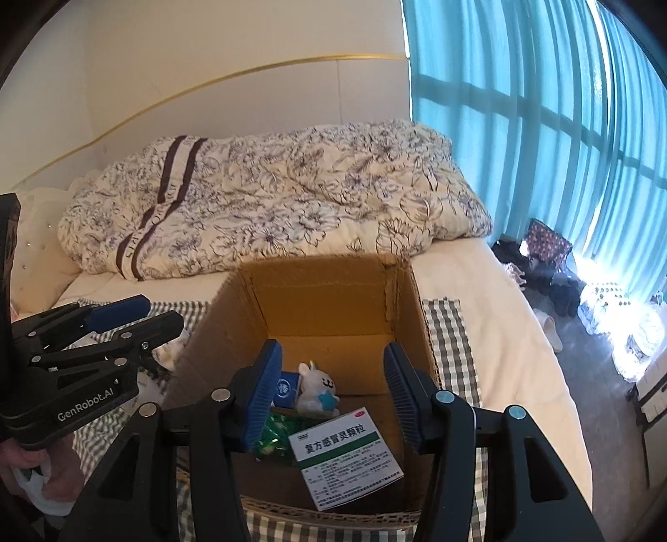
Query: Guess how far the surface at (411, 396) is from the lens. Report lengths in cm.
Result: 7.9 centimetres
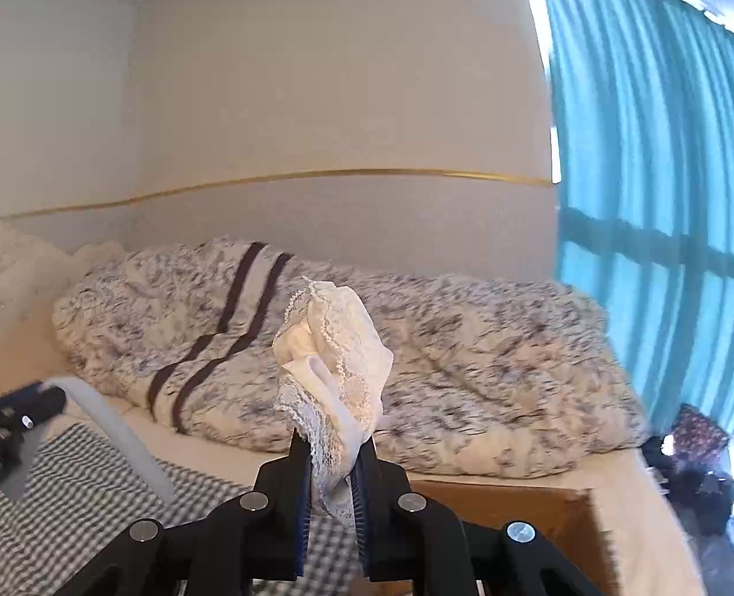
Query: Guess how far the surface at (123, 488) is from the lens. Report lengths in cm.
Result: 45.0 centimetres
